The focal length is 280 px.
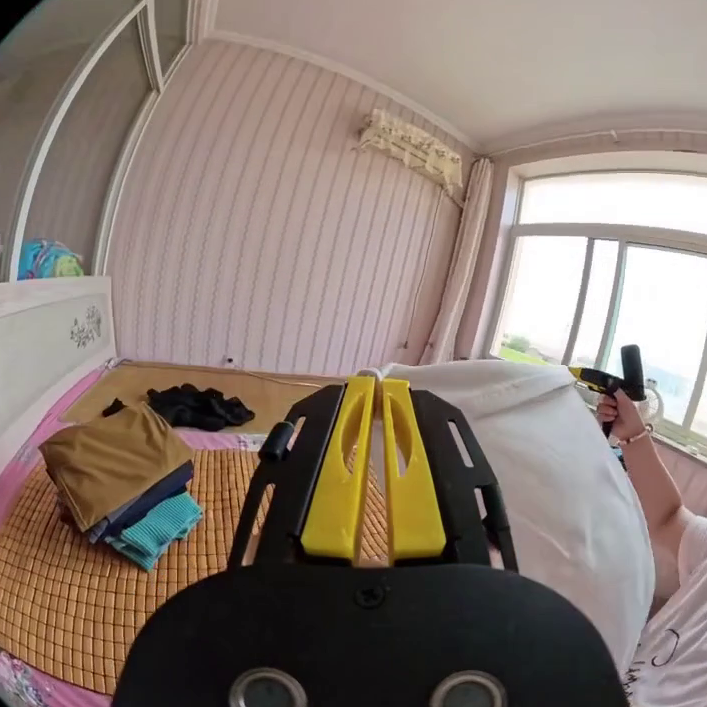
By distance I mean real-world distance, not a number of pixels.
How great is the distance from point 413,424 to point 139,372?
6.973ft

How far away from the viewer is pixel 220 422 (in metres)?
1.242

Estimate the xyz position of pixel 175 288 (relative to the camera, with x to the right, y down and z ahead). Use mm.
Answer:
(-1332, -498, 1863)

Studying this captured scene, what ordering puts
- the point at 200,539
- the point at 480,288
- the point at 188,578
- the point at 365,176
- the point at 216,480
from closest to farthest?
1. the point at 188,578
2. the point at 200,539
3. the point at 216,480
4. the point at 365,176
5. the point at 480,288

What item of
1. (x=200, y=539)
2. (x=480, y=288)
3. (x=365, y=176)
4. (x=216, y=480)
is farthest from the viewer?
(x=480, y=288)

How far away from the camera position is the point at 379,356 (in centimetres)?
275.5

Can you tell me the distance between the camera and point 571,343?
1.917 metres

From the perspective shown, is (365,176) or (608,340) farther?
(365,176)

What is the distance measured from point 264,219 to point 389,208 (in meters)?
1.108

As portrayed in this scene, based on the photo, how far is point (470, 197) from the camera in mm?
2623

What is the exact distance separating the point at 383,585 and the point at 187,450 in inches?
30.97

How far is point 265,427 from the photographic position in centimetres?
137.9

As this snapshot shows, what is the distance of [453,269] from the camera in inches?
106.82

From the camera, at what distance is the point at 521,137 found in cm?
205.6

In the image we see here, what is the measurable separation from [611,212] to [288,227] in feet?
9.047

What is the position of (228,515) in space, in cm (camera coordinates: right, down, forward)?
(-39.5, 48.4, 73.2)

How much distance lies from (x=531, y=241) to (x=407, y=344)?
171.6cm

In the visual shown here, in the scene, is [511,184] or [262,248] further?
[511,184]

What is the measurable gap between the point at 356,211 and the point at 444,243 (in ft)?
3.390

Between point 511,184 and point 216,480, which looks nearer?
point 216,480

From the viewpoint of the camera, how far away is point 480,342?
2.691 meters

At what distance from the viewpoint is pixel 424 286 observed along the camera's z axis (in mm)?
2763

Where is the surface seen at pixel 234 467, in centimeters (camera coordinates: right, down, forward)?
(-46.4, 42.6, 97.6)
